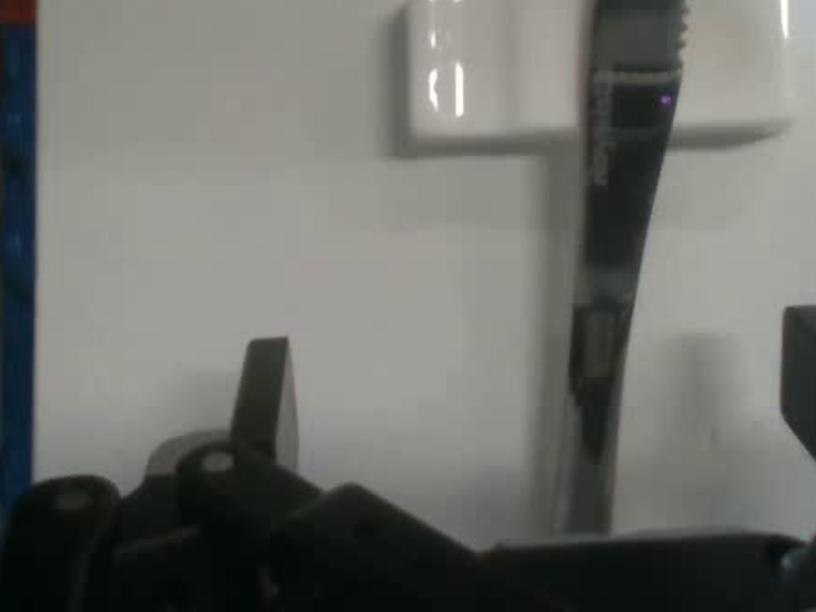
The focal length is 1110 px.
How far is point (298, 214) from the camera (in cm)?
23.6
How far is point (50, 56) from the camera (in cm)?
24.9
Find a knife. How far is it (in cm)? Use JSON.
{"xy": [634, 100], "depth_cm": 21.4}
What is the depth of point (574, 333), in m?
0.222
